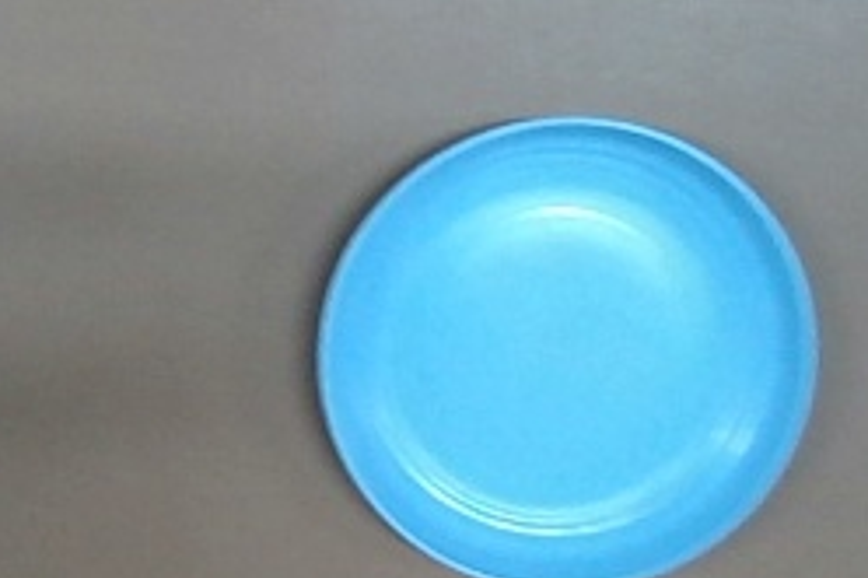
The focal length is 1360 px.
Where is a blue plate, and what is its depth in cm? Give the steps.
Location: (568, 317)
Edges: (320, 355), (817, 355)
Size in pixels = 817 - 320 = 497 px
True size: about 19.9 cm
Depth = focal length * true size / size in pixels = 1360 * 19.9 / 497 = 54.5 cm
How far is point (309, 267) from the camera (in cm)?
57.1
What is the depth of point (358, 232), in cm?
54.2
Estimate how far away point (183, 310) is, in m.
0.577
